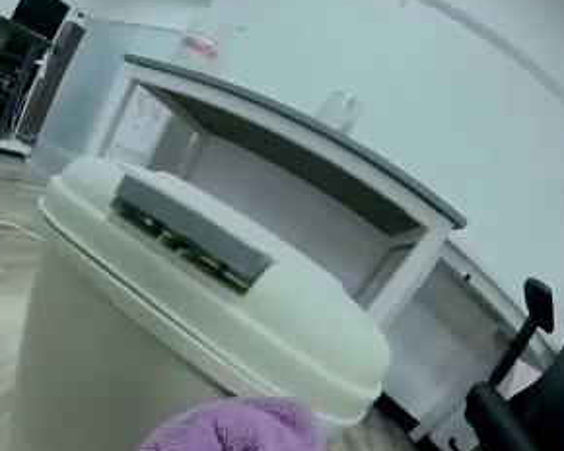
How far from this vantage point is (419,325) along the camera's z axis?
1.519 meters

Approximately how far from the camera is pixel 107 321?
3.93 inches

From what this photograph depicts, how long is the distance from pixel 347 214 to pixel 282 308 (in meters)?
1.545

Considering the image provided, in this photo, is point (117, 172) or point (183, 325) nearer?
point (183, 325)

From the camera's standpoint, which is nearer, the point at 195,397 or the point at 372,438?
the point at 195,397

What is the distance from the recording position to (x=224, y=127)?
137.2 centimetres

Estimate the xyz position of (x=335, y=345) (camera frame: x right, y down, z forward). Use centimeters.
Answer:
(2.0, 3.9, 10.1)

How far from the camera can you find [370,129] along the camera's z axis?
1642mm

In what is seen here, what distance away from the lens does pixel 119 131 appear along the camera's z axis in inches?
58.50

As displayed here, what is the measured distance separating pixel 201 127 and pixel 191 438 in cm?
173.4

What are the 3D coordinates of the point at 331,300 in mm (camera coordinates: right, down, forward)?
(19, 26, 111)

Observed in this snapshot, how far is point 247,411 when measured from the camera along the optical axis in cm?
8.6

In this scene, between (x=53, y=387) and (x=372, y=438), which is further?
(x=372, y=438)

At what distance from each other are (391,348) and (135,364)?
1662 millimetres

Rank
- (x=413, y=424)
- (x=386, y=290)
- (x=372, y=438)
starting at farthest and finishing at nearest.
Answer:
(x=413, y=424) > (x=372, y=438) > (x=386, y=290)

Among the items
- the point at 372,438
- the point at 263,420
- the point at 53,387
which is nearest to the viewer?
the point at 263,420

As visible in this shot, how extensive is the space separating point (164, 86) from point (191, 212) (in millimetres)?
1068

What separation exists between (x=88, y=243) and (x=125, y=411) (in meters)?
0.076

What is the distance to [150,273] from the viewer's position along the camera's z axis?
0.315 feet

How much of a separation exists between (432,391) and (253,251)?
70.85 inches

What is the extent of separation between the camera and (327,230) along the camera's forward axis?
161.6 cm

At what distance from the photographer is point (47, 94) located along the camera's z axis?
212.2cm

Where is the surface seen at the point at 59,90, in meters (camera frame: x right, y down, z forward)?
(-1.878, -1.455, 2.333)
